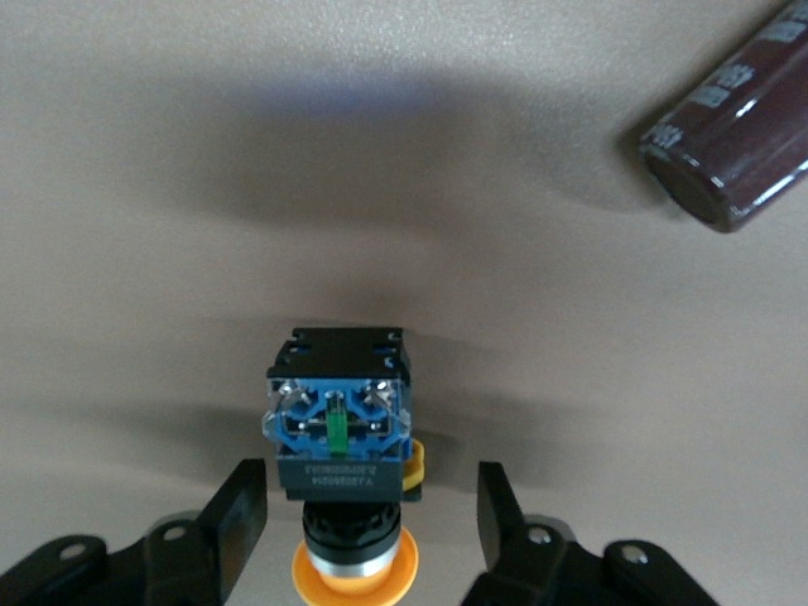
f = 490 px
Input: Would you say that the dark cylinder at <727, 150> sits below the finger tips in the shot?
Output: no
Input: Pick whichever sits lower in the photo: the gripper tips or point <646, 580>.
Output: point <646, 580>
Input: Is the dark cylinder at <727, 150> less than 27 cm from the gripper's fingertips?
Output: yes
